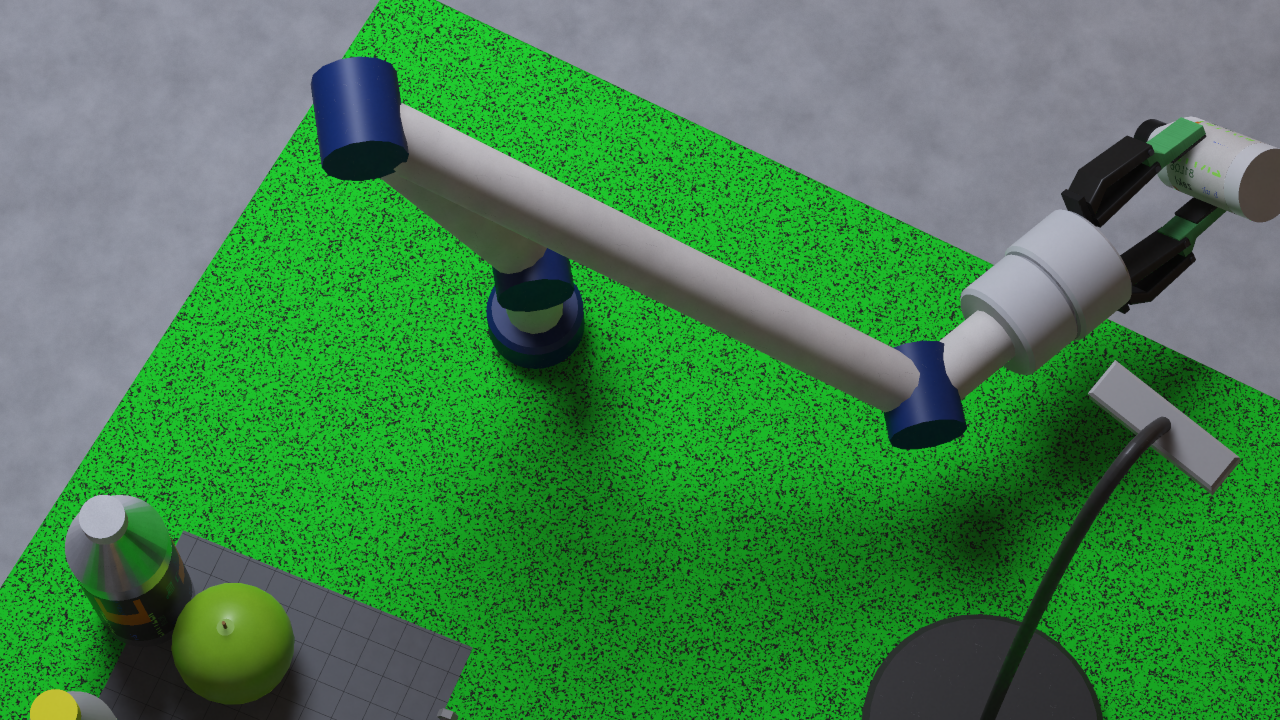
deeper of point (706, 67) and the bottle seen at (128, 568) ... point (706, 67)
range to point (937, 420) ... 2.0 metres
Distance (point (328, 563), point (1196, 447)) ... 0.7 metres
